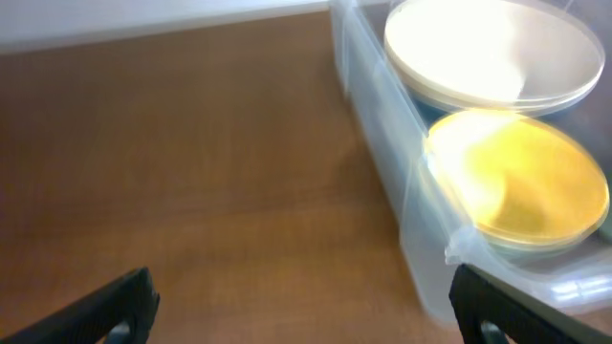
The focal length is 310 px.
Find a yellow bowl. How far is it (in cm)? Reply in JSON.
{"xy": [526, 180], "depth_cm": 26.3}
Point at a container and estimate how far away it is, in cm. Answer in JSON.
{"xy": [566, 277], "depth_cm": 24.2}
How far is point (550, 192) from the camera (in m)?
0.245
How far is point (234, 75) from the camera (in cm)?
44.2
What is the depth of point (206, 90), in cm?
42.5
